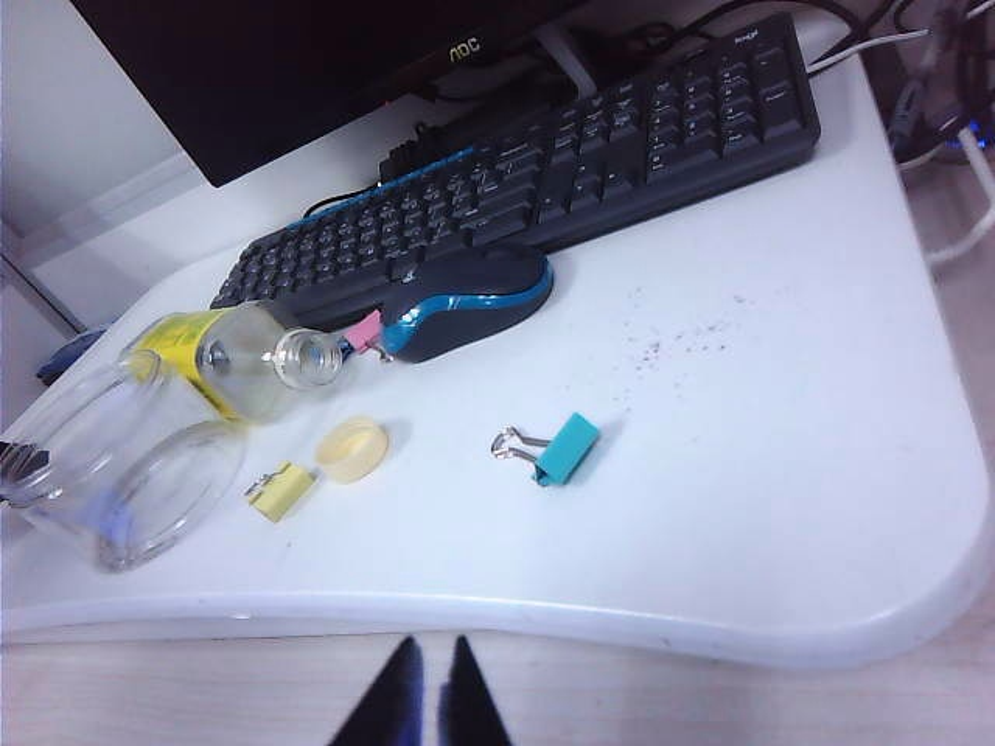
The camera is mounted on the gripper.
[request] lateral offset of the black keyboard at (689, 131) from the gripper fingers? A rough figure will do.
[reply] Looks like 0.10 m to the right.
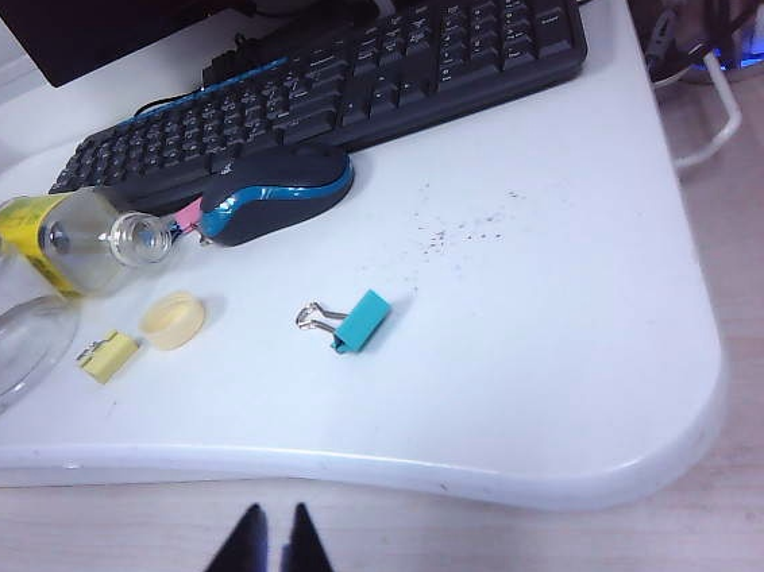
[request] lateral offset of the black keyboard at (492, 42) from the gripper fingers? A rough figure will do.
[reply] Looks like 0.09 m to the right.
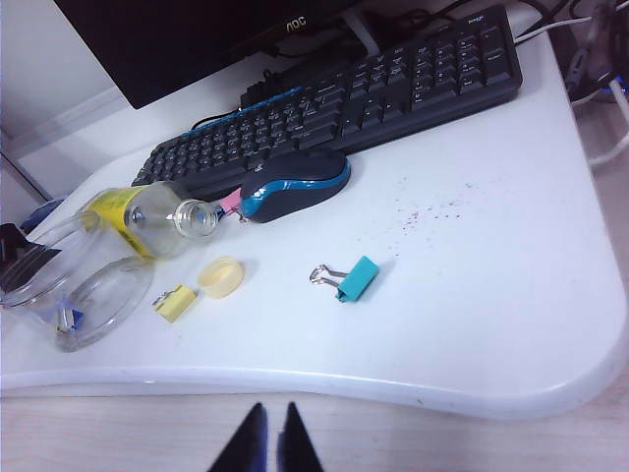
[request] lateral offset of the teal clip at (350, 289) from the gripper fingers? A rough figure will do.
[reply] Looks like 0.02 m to the right.
